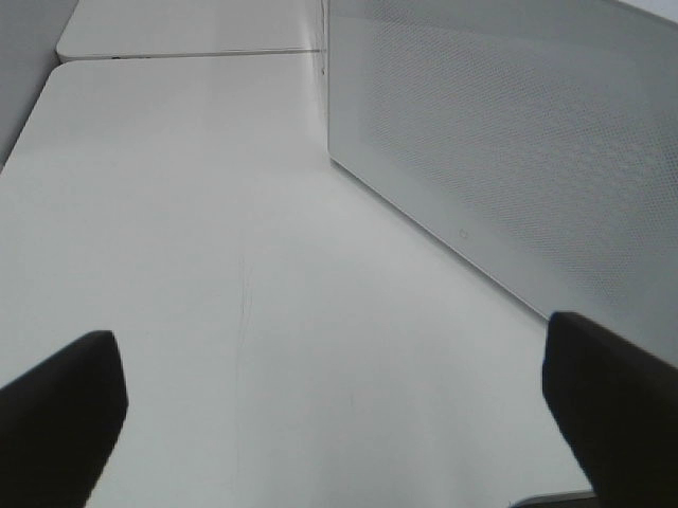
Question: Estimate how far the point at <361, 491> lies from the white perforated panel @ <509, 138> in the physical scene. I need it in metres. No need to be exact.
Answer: Roughly 0.25 m.

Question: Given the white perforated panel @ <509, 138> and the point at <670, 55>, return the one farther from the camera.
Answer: The white perforated panel @ <509, 138> is the more distant one.

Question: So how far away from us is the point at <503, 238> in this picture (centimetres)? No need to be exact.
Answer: The depth is 41 cm.

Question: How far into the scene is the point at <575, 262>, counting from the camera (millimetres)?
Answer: Depth: 362 mm.

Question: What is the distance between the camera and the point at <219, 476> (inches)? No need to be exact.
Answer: The point at <219, 476> sits about 14 in away.

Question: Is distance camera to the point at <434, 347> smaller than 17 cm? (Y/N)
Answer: N

